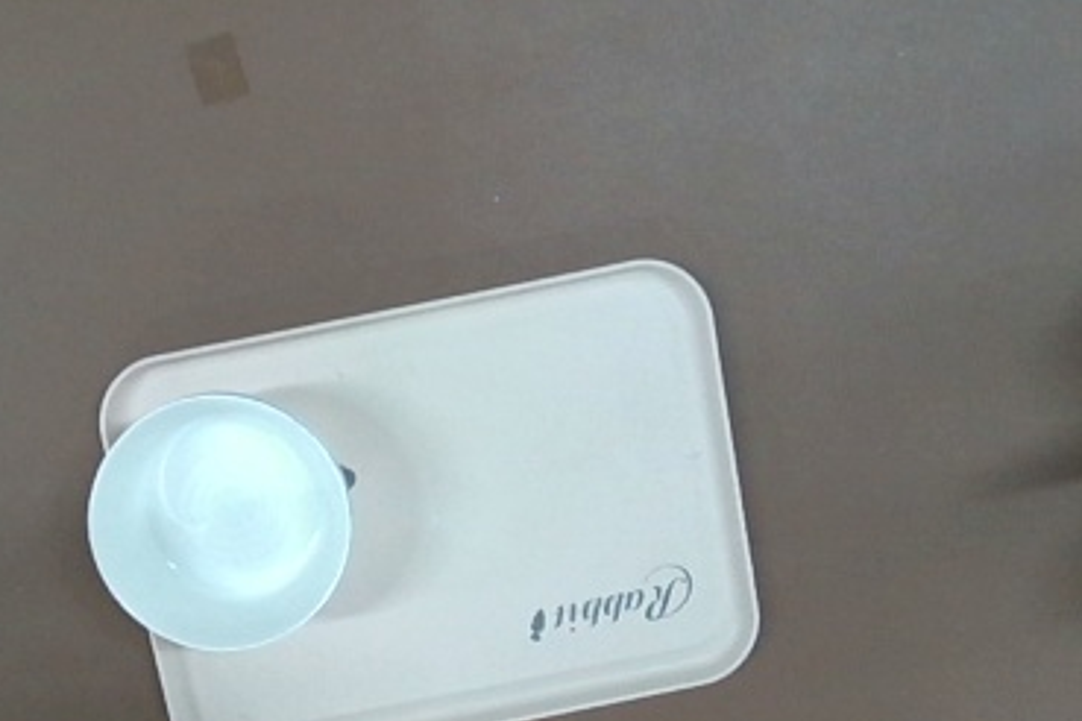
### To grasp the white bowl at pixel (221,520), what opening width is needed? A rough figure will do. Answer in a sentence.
The real-world width of the white bowl at pixel (221,520) is close to 0.12m.

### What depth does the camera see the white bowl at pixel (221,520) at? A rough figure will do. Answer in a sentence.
From the viewpoint of this photo, the white bowl at pixel (221,520) is 0.56m away.

